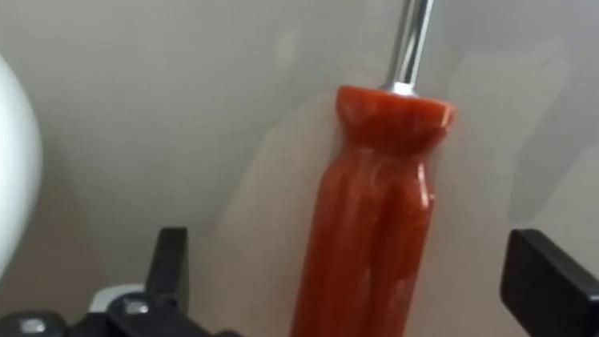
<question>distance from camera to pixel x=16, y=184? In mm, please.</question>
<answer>About 119 millimeters.</answer>
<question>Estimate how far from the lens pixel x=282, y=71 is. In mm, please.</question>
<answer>About 160 millimeters.</answer>
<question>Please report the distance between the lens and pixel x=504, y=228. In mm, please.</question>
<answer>About 184 millimeters.</answer>
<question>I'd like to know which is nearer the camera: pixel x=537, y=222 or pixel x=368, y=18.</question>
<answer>Pixel x=368, y=18.</answer>
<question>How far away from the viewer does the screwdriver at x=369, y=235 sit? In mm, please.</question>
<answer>About 142 millimeters.</answer>
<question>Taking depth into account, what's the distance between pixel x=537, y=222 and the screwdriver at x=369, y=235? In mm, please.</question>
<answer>About 70 millimeters.</answer>
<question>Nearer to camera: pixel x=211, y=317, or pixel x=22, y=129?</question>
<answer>Pixel x=22, y=129.</answer>
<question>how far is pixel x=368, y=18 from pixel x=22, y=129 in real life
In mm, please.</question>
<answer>About 93 millimeters.</answer>
